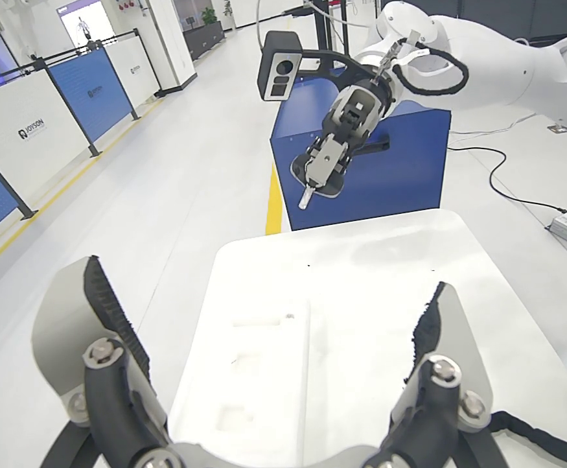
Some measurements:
The depth at the spot at pixel (338,263) is 69 cm.
The spot at pixel (181,79) is more remote from the camera than the spot at pixel (223,360) by 572 cm.
distance from the spot at pixel (375,176) to the spot at pixel (338,263) is roughly 26 cm
